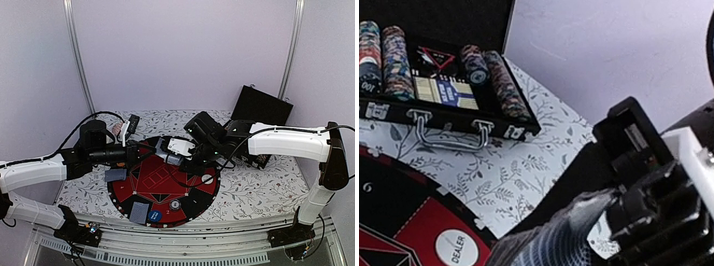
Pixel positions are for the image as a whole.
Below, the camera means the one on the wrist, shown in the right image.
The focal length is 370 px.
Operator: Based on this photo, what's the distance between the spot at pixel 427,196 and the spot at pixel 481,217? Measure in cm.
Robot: I'd say 6.9 centimetres.
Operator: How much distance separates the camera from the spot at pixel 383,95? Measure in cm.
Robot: Maybe 43.6 centimetres.
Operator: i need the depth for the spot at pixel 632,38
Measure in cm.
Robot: About 70.8 centimetres.
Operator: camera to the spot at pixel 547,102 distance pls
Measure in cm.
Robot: It's roughly 72.5 centimetres from the lens.
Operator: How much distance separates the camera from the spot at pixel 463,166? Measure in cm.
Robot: Around 46.5 centimetres.
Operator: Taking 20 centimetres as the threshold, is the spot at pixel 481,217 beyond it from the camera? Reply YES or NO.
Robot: YES
